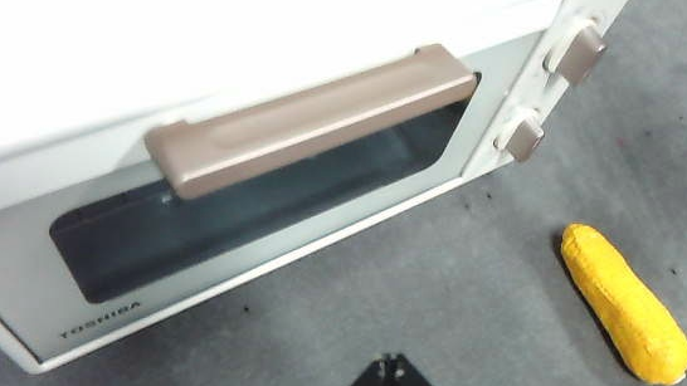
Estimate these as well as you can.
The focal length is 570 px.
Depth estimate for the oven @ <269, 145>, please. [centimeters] 20.8
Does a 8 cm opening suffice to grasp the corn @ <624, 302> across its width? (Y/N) Y.
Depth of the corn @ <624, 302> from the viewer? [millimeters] 404
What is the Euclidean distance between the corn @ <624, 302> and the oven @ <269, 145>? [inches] 11.6
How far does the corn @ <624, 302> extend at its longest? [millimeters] 134
